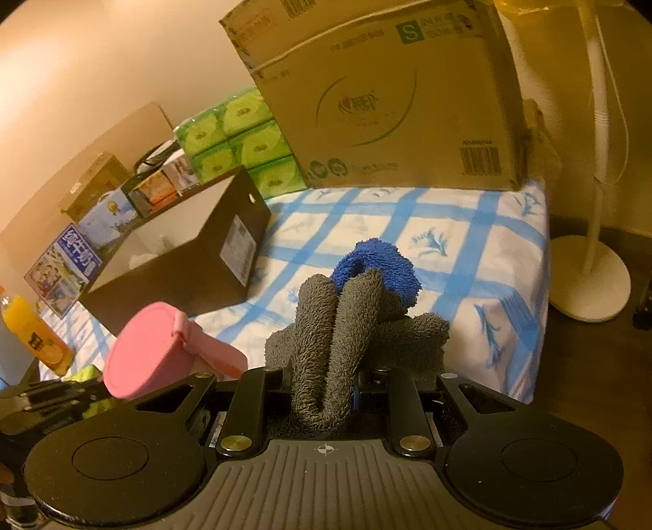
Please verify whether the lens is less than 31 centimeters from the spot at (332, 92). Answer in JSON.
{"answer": false}
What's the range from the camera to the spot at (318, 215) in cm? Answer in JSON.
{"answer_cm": 51.0}
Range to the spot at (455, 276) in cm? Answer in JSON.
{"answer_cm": 30.1}
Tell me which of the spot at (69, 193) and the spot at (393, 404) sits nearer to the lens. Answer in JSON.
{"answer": "spot at (393, 404)"}
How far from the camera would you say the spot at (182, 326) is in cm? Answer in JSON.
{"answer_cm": 20.2}
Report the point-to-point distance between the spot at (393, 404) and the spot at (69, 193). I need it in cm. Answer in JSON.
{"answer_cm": 188.2}
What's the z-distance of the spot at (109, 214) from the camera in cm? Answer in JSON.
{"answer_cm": 84.0}
